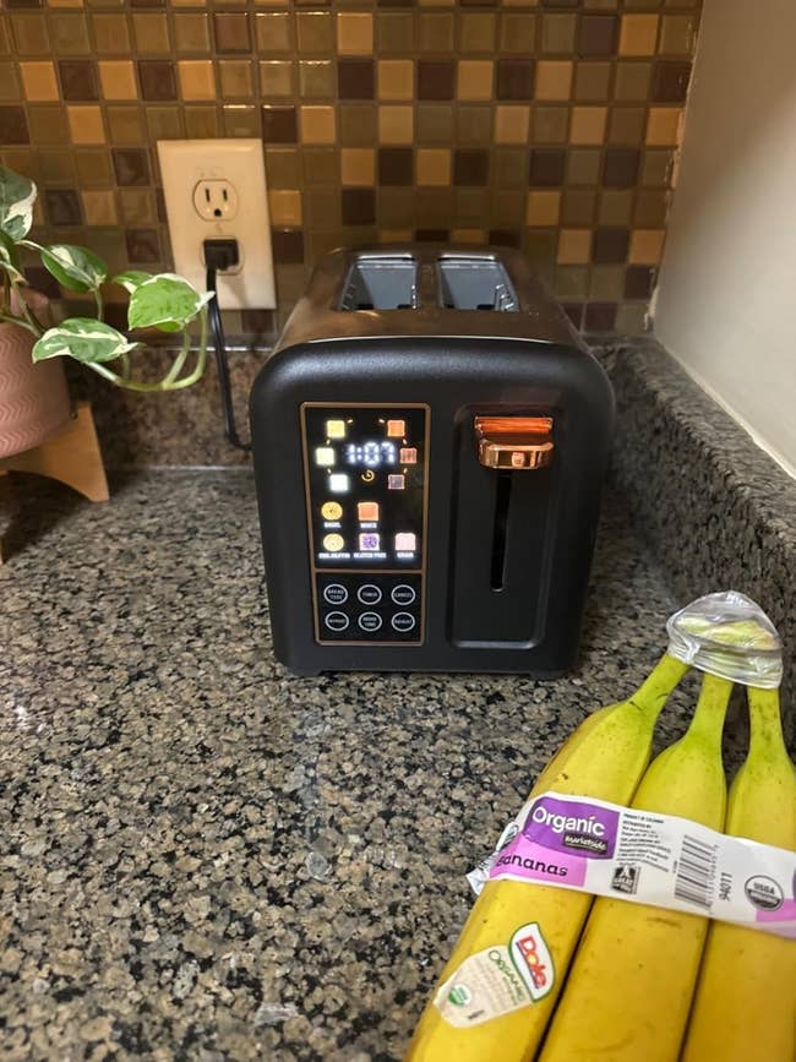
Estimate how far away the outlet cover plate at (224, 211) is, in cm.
77.1
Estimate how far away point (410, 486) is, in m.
0.52
